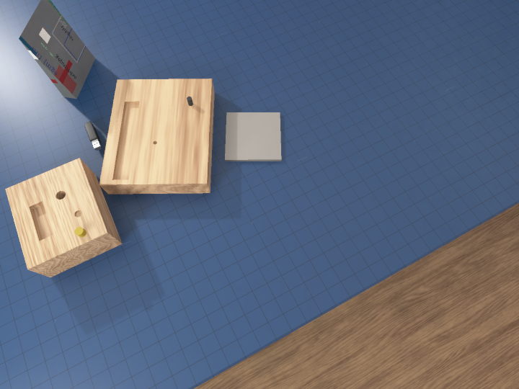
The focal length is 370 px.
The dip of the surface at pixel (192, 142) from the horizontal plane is 0°.
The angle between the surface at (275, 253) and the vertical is 90°.
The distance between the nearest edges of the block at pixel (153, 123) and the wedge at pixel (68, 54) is 2.5 in.
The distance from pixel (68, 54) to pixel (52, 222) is 9.5 in.
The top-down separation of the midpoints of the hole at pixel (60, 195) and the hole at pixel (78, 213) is 1.3 in.
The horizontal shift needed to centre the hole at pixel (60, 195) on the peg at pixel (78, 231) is 2.2 in.
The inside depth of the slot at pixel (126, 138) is 0.2 in.
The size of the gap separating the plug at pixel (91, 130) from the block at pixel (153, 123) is 0.6 in.
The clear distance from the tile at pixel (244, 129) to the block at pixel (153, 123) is 0.7 in.
